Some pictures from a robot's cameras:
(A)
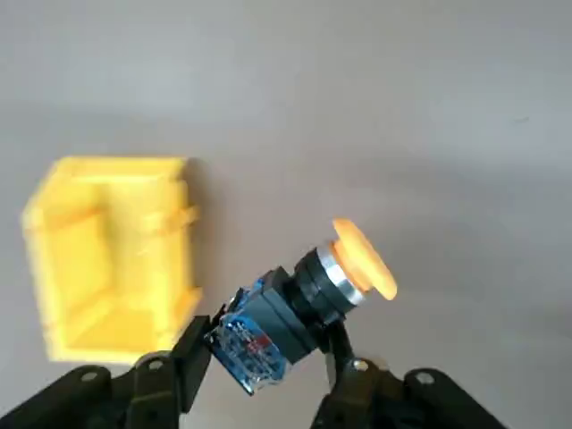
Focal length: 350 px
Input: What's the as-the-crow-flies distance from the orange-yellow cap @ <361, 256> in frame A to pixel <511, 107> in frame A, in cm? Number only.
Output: 27
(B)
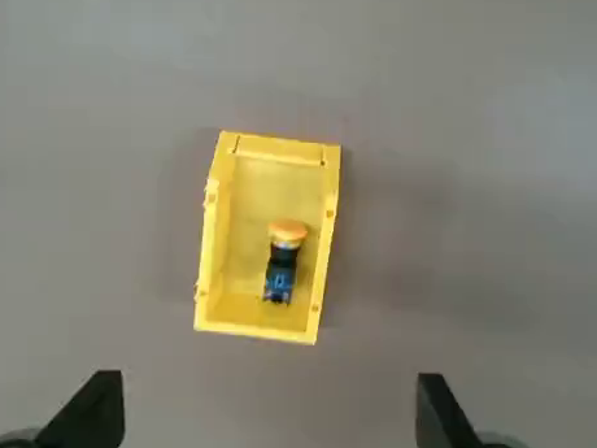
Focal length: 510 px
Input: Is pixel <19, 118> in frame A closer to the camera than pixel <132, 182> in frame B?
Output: Yes.
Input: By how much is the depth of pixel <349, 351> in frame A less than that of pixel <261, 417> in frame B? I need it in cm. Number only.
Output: 46
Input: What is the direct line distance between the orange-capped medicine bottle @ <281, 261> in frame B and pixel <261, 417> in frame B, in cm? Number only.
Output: 20
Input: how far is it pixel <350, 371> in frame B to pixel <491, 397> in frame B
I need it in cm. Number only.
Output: 16
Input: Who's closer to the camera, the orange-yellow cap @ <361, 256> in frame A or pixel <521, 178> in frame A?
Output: orange-yellow cap @ <361, 256> in frame A
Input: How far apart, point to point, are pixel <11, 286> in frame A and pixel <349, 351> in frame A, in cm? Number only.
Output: 44
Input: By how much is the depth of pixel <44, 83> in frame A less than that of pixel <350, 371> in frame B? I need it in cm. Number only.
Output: 23
